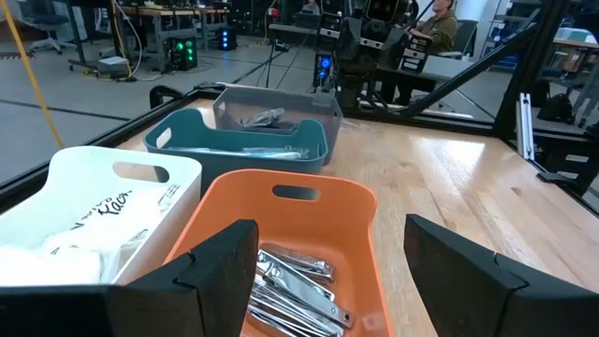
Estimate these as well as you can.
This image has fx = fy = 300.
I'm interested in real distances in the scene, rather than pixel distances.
From pixel (48, 280) to pixel (189, 114) it is 0.276m.
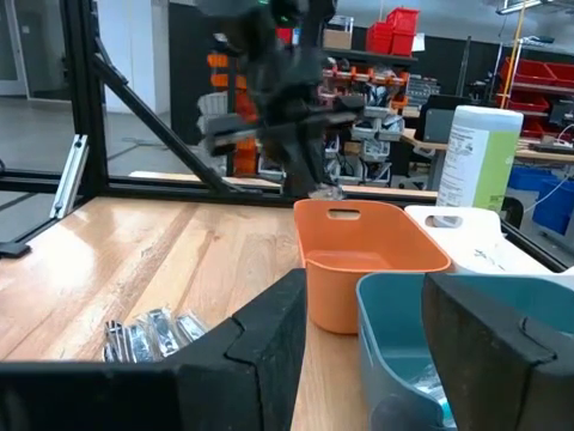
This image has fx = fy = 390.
From pixel (396, 380) to pixel (401, 108) it is 2.295m.
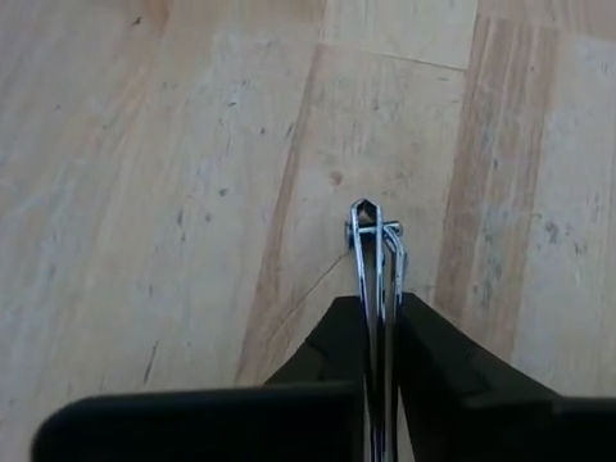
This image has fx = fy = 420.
From pixel (547, 327) to pixel (28, 139) it is 0.139m.
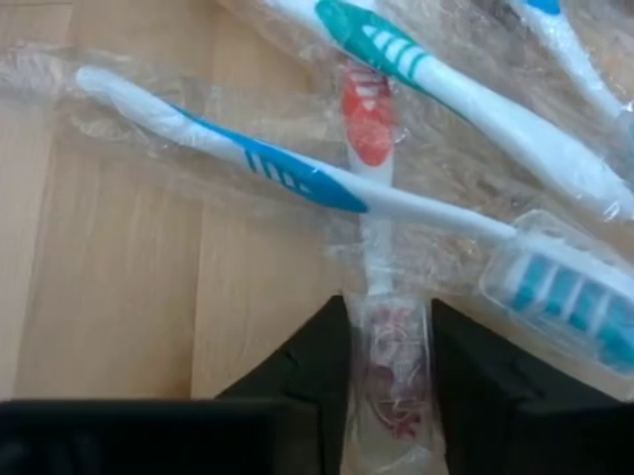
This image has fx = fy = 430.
From pixel (188, 226) to pixel (262, 218) it is 0.019m.
